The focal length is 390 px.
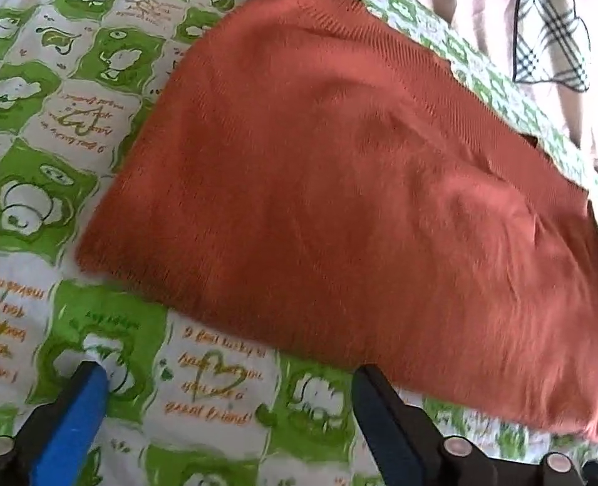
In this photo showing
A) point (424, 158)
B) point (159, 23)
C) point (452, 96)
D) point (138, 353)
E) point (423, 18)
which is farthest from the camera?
point (423, 18)

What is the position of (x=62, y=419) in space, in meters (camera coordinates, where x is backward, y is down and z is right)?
(-0.070, 0.041, -0.053)

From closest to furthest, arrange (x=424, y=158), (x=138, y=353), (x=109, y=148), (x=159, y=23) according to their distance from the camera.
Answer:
(x=138, y=353), (x=109, y=148), (x=159, y=23), (x=424, y=158)

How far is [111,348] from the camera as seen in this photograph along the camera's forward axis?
11.1 centimetres

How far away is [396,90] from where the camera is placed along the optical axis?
272 mm

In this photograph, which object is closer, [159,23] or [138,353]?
[138,353]

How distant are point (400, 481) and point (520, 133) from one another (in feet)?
1.419

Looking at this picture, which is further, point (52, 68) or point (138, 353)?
point (52, 68)

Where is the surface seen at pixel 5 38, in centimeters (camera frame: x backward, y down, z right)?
(-14.1, -11.5, -14.9)

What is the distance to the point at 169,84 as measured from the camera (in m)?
0.149

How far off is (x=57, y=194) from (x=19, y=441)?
0.094m

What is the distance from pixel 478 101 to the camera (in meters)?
0.342

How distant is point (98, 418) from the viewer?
9.1 centimetres

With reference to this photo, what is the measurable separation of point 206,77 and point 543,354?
11.48 inches

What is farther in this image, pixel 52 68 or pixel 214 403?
pixel 52 68

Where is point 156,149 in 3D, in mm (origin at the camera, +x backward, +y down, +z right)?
(-139, -37, -54)

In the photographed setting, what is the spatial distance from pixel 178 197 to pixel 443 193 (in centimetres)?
17.6

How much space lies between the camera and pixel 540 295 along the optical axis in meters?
0.279

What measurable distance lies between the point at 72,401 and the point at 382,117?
0.227 meters

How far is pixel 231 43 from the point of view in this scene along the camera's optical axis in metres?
0.174

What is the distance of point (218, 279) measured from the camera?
13.4 centimetres

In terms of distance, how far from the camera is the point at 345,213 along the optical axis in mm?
177

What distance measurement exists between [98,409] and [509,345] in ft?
0.781
